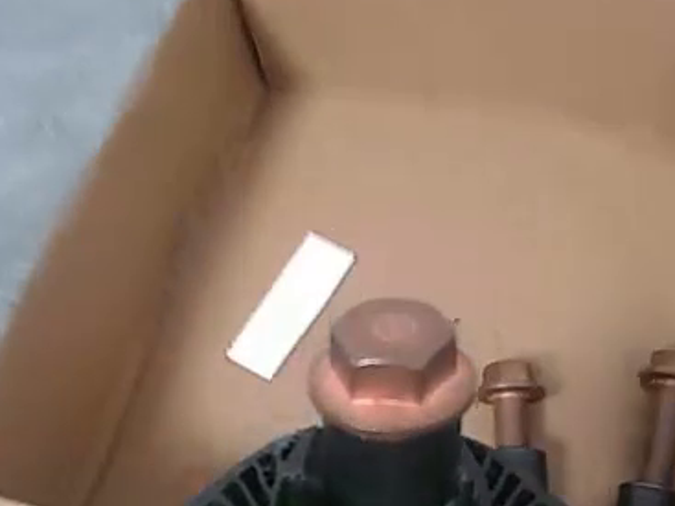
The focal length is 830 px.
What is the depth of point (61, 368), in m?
0.224
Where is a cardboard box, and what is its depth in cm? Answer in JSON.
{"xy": [585, 161], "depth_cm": 29.4}
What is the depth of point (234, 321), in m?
0.271
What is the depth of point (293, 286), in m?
0.274
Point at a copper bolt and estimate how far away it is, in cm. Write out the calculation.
Location: (512, 387)
Opposite edges: (511, 359), (511, 446)
Size in pixels = 446 − 359 = 87 px
Actual size ≈ 2.5 cm
Depth = focal length × actual size / size in pixels = 830 × 2.5 / 87 = 23.9 cm
